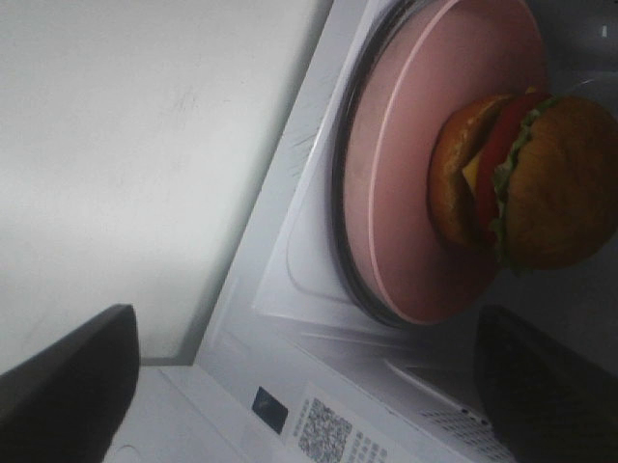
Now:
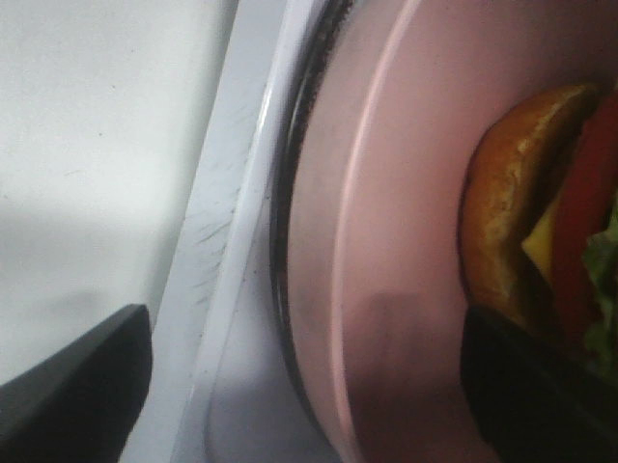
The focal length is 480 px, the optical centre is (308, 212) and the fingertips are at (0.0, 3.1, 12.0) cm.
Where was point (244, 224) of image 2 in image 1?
[323, 135]
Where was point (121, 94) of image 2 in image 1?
[256, 60]
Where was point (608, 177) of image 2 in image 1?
[509, 136]
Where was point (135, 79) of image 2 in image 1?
[264, 53]
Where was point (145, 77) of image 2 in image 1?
[269, 50]
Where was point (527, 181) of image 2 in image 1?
[470, 141]
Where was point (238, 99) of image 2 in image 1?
[324, 72]
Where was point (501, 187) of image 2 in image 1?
[455, 142]
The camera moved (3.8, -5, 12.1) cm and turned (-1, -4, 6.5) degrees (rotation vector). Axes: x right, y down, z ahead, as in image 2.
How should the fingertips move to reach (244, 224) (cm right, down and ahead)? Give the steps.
In image 1: (323, 135)
Lens distortion: small
Without the rotation = (323, 135) rotated by (1, 4, -6.5) degrees = (347, 123)
Parallax in x = 347 - 244 = 103 px
Pixels from centre = 347 - 308 = 39 px
Depth = (focal length · move right - pixels from centre · move ahead) / parallax = (480 · 3.8 - 39 · 12.1) / 103 = (1824 - 471.9) / 103 = 1352.1 / 103 = 13.1 cm
Right of the camera = (x - centre x) · depth / focal length = (244 - 308) · 13.1 / 480 = -1.7 cm
Down from the camera = (y - centre y) · depth / focal length = (224 - 212) · 13.1 / 480 = 0.3 cm
Offset = (right, down, depth) - fingertips = (-1.7, 0.3, 13.1) - (0.0, 3.1, 12.0) = (-1.7, -2.8, 1.1) cm
If I closed now, would that point be between the fingertips? no
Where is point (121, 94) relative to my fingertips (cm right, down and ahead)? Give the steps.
In image 1: (256, 60)
Lens distortion: small
Without the rotation = (256, 60) rotated by (1, 4, -6.5) degrees = (272, 57)
Parallax in x = 272 - 121 = 151 px
Pixels from centre = 272 - 308 = -36 px
Depth = (focal length · move right - pixels from centre · move ahead) / parallax = (480 · 3.8 - (-36) · 12.1) / 151 = (1824 - (-435.6)) / 151 = 2259.6 / 151 = 15.0 cm
Right of the camera = (x - centre x) · depth / focal length = (121 - 308) · 15.0 / 480 = -5.8 cm
Down from the camera = (y - centre y) · depth / focal length = (94 - 212) · 15.0 / 480 = -3.7 cm
Offset = (right, down, depth) - fingertips = (-5.8, -3.7, 15.0) - (0.0, 3.1, 12.0) = (-5.8, -6.8, 3.0) cm
If I closed now, would that point be between the fingertips? no
